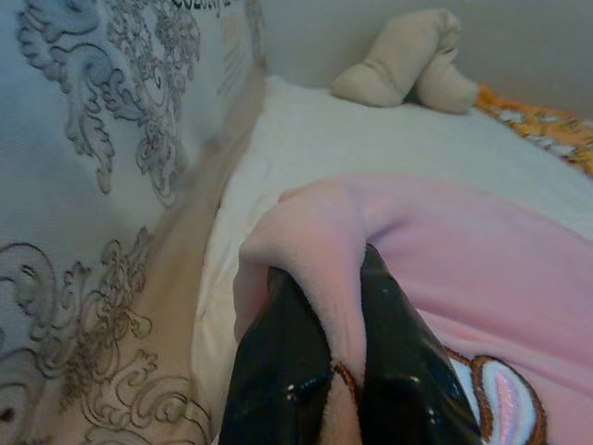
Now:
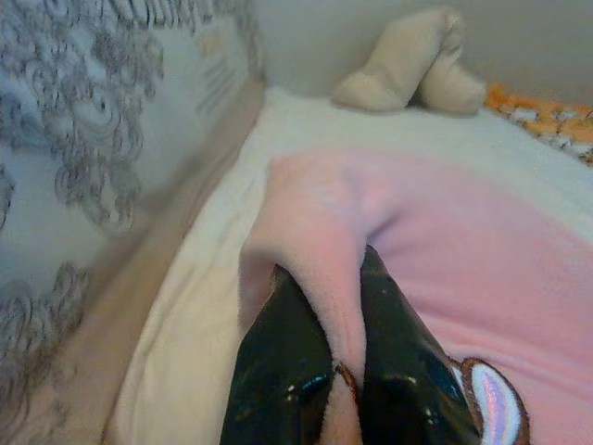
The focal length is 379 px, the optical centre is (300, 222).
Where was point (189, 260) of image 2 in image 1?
[221, 235]
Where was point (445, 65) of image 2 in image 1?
[440, 64]
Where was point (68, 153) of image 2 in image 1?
[148, 127]
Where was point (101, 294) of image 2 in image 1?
[159, 259]
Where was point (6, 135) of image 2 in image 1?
[112, 107]
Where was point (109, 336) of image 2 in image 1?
[166, 299]
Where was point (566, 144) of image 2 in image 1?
[551, 145]
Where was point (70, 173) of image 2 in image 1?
[148, 146]
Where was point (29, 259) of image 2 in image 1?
[120, 220]
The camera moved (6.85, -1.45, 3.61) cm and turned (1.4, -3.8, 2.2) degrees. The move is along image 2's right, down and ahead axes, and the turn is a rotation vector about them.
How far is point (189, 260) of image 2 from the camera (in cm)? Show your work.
In image 1: (221, 235)
Lens distortion: small
Corrected for the turn = (221, 235) rotated by (-1.4, 3.8, -2.2) degrees = (248, 247)
Parallax in x = 248 − 189 = 59 px
Pixels from centre = 248 − 300 = -52 px
Depth = (focal length × move right − pixels from centre × move ahead) ÷ parallax = (379 × 6.85 − (-52) × 3.61) ÷ 59 = (2596.15 − (-187.72)) ÷ 59 = 2783.87 ÷ 59 = 47.2 cm
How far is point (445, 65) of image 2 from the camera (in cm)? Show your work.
In image 1: (440, 64)
Lens distortion: small
Corrected for the turn = (440, 64) rotated by (-1.4, 3.8, -2.2) degrees = (462, 65)
Parallax in x = 462 − 445 = 17 px
Pixels from centre = 462 − 300 = 162 px
Depth = (focal length × move right − pixels from centre × move ahead) ÷ parallax = (379 × 6.85 − 162 × 3.61) ÷ 17 = (2596.15 − 584.82) ÷ 17 = 2011.33 ÷ 17 = 118.3 cm
